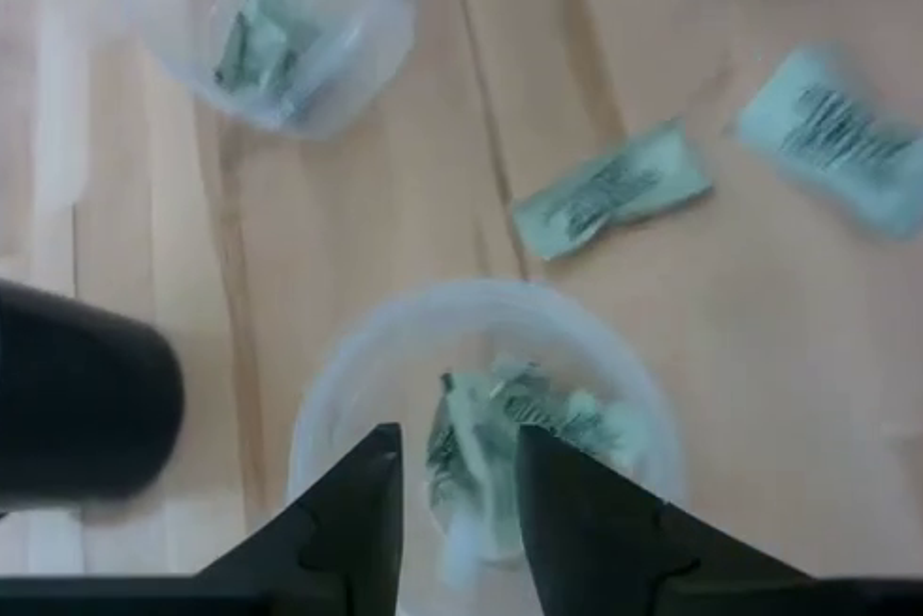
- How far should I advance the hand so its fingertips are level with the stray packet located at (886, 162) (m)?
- About 0.085 metres, forward only.
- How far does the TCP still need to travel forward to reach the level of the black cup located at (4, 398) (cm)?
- I'd say 7.9 centimetres.
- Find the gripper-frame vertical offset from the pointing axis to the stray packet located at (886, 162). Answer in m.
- Go 0.045 metres up.
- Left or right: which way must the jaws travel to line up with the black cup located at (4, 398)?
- I'd say left.
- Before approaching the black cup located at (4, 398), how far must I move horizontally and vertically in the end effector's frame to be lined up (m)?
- It's 0.138 metres left and 0.027 metres down.
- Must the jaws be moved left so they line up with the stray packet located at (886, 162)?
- No.
